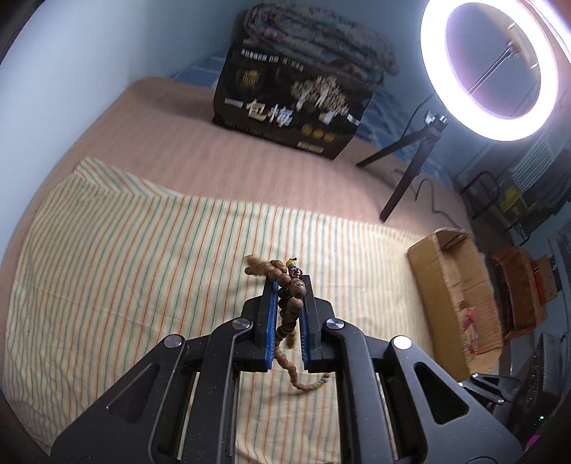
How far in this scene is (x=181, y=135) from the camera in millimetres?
298

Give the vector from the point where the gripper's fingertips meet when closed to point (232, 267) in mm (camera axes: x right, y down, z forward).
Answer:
(-55, 9, 89)

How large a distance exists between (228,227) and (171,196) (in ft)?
0.261

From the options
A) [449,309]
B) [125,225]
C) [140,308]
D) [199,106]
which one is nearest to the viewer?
[140,308]

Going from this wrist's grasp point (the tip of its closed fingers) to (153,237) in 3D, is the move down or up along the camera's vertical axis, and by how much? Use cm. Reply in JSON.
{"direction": "up", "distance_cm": 2.2}

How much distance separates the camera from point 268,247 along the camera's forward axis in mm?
246

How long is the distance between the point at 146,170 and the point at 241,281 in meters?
0.192

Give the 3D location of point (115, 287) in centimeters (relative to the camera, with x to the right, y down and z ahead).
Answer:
(-16.5, 6.0, 15.9)

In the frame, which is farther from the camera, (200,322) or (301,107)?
(301,107)

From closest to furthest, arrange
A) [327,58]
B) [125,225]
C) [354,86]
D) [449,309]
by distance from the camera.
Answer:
[125,225]
[449,309]
[354,86]
[327,58]

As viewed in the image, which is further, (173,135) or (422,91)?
(422,91)

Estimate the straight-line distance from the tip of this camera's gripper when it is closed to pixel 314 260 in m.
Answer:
0.133

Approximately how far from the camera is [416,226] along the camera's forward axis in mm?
385

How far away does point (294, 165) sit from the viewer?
347 mm

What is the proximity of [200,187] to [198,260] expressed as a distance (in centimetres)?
9.9

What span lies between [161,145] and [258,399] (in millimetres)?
342

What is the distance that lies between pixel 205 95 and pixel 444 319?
57.5cm

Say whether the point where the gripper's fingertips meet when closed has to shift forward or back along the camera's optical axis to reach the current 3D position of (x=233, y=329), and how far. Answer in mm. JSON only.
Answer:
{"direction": "back", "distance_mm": 59}

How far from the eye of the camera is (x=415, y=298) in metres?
0.280

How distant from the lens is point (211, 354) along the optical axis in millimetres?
57

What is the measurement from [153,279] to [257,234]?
0.125 meters

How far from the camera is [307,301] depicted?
0.093 meters

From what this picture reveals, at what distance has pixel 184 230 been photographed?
22.0 cm

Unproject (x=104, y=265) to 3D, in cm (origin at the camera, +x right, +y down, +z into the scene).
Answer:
(-18.3, 4.0, 16.4)

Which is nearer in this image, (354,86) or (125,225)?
(125,225)

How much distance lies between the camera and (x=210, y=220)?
0.779 feet

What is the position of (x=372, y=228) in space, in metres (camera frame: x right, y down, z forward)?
(0.133, 0.004, 0.323)
